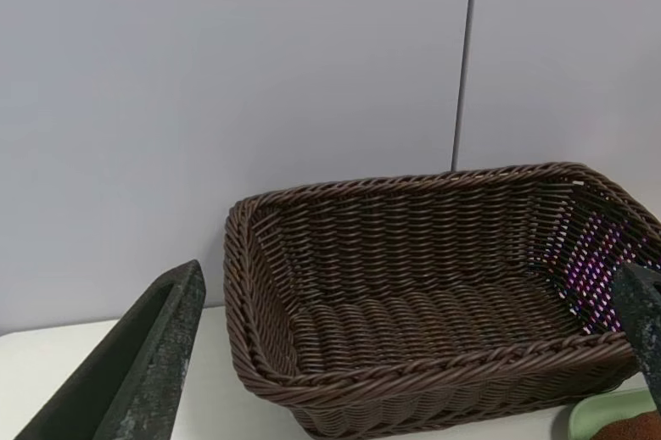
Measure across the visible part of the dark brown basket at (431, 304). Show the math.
Physical size ~ 19.0 cm
Opposite edges: (458, 172), (493, 417)
Size in pixels = sqrt((493 - 458)**2 + (417 - 172)**2) = 247 px
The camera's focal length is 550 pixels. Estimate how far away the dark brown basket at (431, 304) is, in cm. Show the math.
Distance = focal length * physical size / size in pixels = 550 * 19.0 / 247 = 42.3 cm
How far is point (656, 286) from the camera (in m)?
0.106
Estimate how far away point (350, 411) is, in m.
0.322
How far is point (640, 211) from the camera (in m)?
0.396
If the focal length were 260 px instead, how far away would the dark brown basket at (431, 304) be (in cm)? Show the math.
Distance = focal length * physical size / size in pixels = 260 * 19.0 / 247 = 20.0 cm
